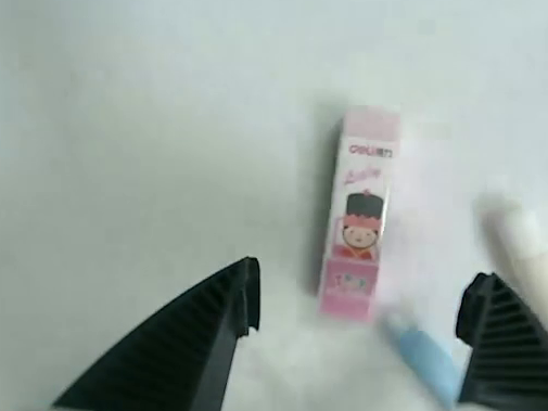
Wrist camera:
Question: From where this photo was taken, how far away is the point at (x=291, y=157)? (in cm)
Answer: 17.0

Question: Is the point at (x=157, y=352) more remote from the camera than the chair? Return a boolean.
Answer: Not in frame.

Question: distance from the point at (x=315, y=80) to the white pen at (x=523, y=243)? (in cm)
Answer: 8.9

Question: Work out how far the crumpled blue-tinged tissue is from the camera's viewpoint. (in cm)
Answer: Not found.

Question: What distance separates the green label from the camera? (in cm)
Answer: No green label in this image.

